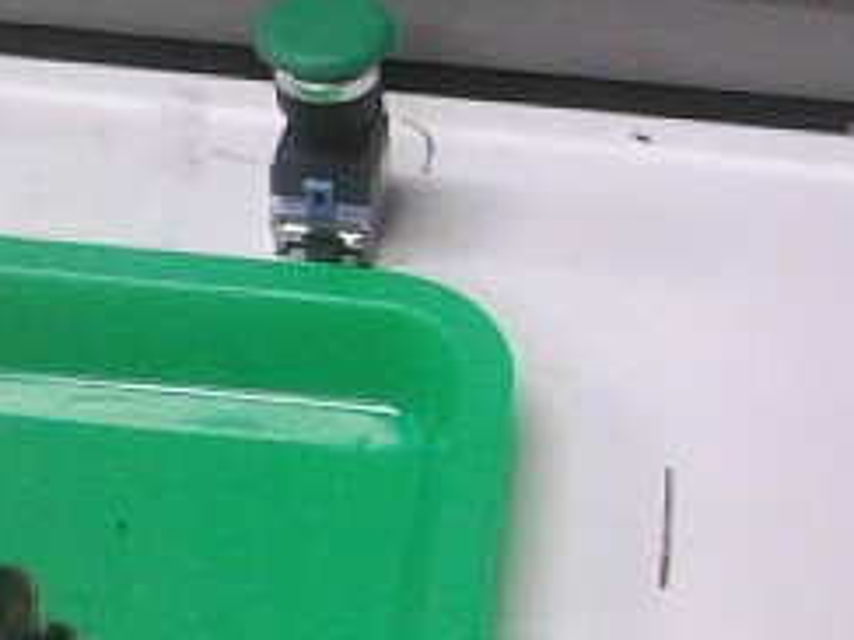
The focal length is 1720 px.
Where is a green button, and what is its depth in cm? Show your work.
Position in the image: (323, 36)
Opposite edges: (257, 34), (393, 34)
Size in the image = 393 - 257 = 136 px
Real size ≈ 3.7 cm
Distance from the camera = focal length * real size / size in the image = 1720 * 3.7 / 136 = 46.8 cm
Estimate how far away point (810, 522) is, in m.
0.446
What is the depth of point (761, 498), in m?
0.451
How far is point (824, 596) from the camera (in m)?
0.429
